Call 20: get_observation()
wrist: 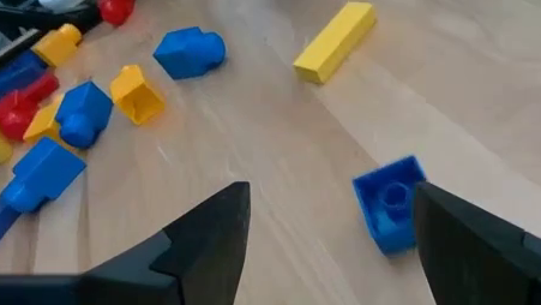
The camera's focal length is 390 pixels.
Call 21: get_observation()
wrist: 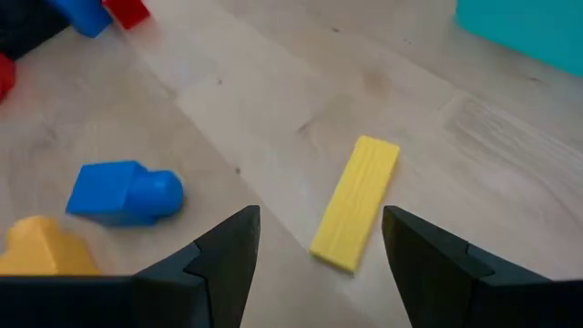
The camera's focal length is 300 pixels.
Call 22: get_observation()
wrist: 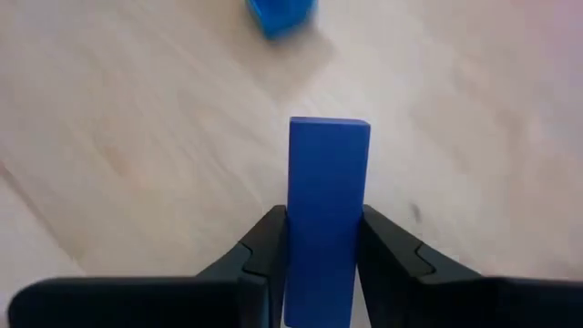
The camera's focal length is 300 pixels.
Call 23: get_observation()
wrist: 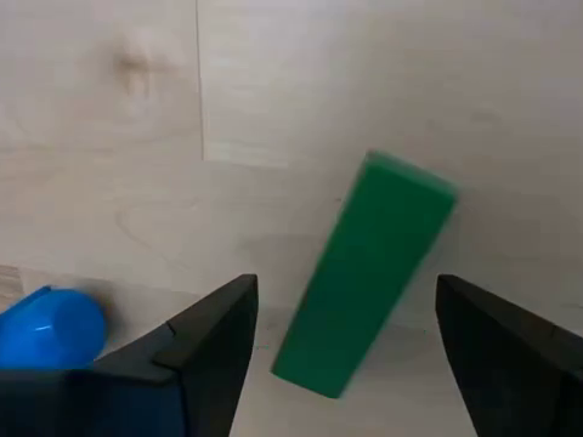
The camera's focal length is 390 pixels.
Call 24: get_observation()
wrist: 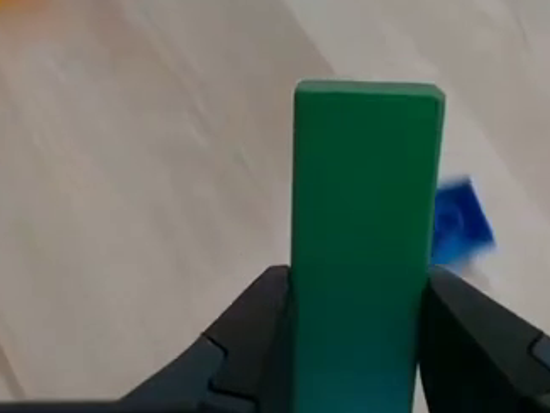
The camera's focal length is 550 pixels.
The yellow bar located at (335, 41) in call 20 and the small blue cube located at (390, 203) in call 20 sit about 0.138 meters from each other.
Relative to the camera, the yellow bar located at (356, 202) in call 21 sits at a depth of 0.150 meters.
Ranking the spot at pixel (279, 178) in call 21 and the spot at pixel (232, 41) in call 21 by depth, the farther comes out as the spot at pixel (232, 41) in call 21.
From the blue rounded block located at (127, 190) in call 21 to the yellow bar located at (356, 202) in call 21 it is 0.126 meters.
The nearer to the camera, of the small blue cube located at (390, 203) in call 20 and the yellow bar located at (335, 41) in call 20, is the small blue cube.
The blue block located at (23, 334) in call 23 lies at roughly 0.125 meters from the camera.
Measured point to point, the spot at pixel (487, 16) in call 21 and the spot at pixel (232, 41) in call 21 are 0.189 meters apart.
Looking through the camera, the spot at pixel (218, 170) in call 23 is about 0.117 meters away.
